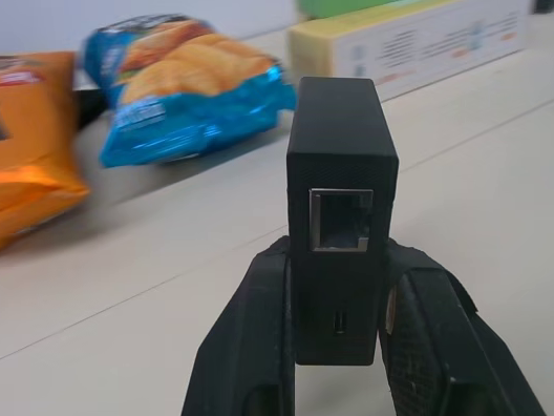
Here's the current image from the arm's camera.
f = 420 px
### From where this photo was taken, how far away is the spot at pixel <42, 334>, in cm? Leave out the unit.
18.7

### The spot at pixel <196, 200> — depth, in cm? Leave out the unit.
25.5

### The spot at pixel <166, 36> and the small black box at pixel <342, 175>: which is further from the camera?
spot at pixel <166, 36>

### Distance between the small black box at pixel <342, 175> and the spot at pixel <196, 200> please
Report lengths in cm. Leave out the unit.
19.0

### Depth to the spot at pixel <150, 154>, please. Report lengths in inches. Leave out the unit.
9.9

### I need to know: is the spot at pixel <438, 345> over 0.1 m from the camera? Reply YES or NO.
NO

